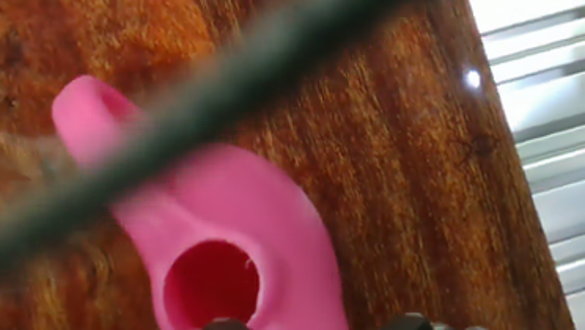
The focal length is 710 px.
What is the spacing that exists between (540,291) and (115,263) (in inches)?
12.35

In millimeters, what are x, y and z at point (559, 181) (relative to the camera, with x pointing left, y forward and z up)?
(-203, 534, -13)

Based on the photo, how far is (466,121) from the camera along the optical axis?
20.86 inches

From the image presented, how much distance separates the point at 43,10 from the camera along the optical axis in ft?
1.699

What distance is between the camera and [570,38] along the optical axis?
534 millimetres

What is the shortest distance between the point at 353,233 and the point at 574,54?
219mm

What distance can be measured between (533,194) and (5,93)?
1.294ft

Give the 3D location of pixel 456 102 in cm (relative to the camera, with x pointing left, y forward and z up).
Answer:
(-12.4, 53.0, 4.7)

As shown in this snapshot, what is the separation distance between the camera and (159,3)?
52.1cm

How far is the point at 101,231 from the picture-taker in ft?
1.709

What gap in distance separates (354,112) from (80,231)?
21.5 centimetres

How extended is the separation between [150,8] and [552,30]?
0.304 meters

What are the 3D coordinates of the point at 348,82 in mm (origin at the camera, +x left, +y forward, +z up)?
(-42, 527, 62)

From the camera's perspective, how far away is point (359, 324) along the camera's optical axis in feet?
1.729

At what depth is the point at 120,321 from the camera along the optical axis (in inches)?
20.51

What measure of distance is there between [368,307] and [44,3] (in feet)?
1.057

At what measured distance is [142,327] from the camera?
1.711 feet

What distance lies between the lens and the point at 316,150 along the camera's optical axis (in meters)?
0.526
